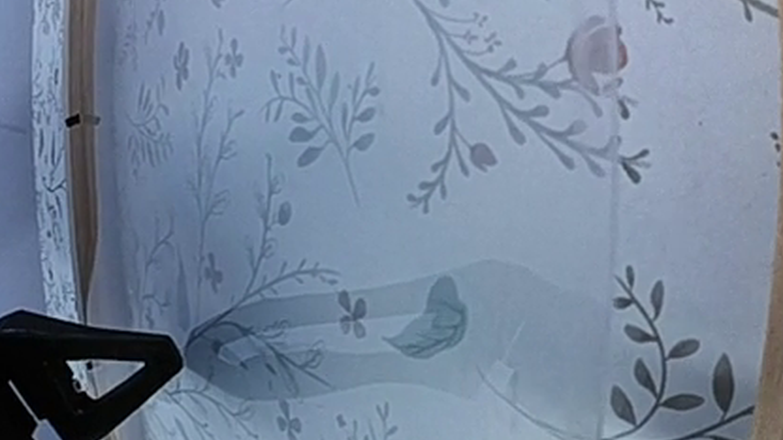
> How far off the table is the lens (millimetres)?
90 millimetres.
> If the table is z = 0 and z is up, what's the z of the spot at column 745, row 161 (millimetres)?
0 millimetres.
